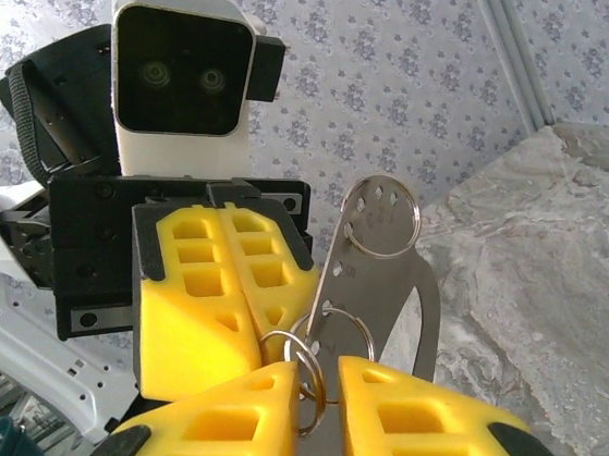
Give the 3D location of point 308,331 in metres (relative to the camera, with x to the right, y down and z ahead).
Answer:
(0.001, 0.027, 0.112)

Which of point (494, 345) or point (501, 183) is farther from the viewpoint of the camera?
point (501, 183)

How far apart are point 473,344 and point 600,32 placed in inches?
19.57

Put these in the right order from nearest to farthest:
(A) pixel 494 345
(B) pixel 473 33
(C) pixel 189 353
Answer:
(C) pixel 189 353, (A) pixel 494 345, (B) pixel 473 33

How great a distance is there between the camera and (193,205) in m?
0.147

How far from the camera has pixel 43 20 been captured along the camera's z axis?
0.600 m

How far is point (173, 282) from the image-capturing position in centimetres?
11.1

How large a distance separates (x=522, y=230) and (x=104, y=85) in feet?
1.778

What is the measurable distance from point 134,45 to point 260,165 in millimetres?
601

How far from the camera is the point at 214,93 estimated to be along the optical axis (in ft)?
0.492

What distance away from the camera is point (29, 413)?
2.403ft

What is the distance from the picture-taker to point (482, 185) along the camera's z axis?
2.346ft

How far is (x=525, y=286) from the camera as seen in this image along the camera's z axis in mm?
488

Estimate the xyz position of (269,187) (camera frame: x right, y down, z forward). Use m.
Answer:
(-0.015, -0.018, 0.185)

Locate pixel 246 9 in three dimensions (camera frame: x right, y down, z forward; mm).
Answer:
(-90, -341, 653)

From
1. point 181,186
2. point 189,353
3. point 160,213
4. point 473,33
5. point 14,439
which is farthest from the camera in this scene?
point 473,33

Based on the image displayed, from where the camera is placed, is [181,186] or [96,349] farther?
[96,349]

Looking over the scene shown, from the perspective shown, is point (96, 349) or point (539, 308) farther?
point (96, 349)

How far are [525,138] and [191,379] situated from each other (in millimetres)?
885

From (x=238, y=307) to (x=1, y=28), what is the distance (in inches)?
27.56

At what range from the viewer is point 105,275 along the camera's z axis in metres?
0.157

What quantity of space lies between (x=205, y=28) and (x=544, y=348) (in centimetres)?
42.7

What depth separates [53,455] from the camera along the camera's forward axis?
70.8 centimetres
